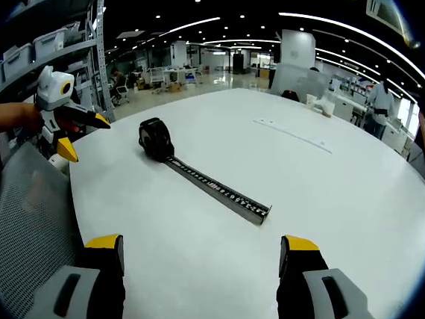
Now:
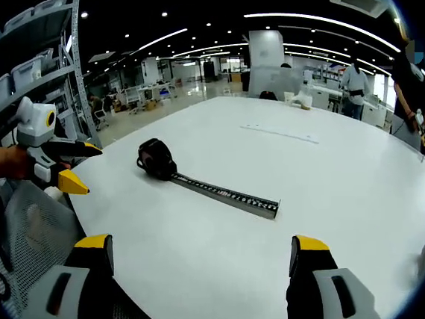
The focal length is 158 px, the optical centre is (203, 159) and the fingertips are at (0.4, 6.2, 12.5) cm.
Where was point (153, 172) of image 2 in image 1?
[150, 152]
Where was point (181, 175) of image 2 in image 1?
[176, 159]
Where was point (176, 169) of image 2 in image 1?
[173, 152]
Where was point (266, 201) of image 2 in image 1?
[256, 203]
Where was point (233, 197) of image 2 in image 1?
[221, 192]
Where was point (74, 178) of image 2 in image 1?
[68, 147]
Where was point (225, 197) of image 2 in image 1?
[214, 190]
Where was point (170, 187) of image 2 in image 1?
[163, 169]
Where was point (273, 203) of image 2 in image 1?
[263, 207]
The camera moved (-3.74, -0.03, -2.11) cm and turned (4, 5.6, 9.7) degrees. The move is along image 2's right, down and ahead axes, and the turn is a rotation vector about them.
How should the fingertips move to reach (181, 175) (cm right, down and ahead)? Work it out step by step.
Match in image 1: (176, 159)
Lens distortion: small
Without the rotation = (176, 159) rotated by (-4, -5.6, -9.7) degrees = (161, 176)
Disparity in x = 161 − 181 = -20 px
Pixels from centre = 161 − 203 = -42 px
Depth = (focal length × move right − pixels from centre × move ahead) ÷ disparity = (158 × (-3.74) − (-42) × (-2.11)) ÷ (-20) = (-590.92 − 88.62) ÷ (-20) = -679.54 ÷ (-20) = 34.0 cm
Right of the camera ≈ -4.8 cm
Down from the camera ≈ 3.3 cm
Offset = (right, down, depth) − fingertips = (-4.8, 3.3, 34.0) − (0.4, 6.2, 12.5) = (-5.2, -2.9, 21.5) cm
Would the fingertips close on that exact spot? no
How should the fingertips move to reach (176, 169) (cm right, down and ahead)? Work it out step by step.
Match in image 1: (173, 152)
Lens distortion: small
Without the rotation = (173, 152) rotated by (-4, -5.6, -9.7) degrees = (157, 170)
Disparity in x = 157 − 176 = -19 px
Pixels from centre = 157 − 203 = -46 px
Depth = (focal length × move right − pixels from centre × move ahead) ÷ disparity = (158 × (-3.74) − (-46) × (-2.11)) ÷ (-19) = (-590.92 − 97.06) ÷ (-19) = -687.98 ÷ (-19) = 36.2 cm
Right of the camera ≈ -6.3 cm
Down from the camera ≈ 2.1 cm
Offset = (right, down, depth) − fingertips = (-6.3, 2.1, 36.2) − (0.4, 6.2, 12.5) = (-6.7, -4.1, 23.7) cm
Would the fingertips close on that exact spot? no
